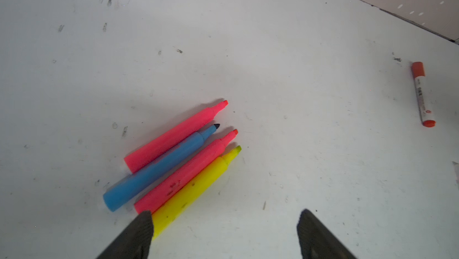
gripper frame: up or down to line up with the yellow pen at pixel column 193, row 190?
It's down.
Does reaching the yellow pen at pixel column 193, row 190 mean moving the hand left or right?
left
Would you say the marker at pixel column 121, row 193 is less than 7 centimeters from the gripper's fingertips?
No.
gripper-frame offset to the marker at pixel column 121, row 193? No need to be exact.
It's 8 centimeters left, 3 centimeters down and 5 centimeters forward in the gripper's frame.
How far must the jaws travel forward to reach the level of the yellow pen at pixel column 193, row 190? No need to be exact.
Around 6 centimeters to go.
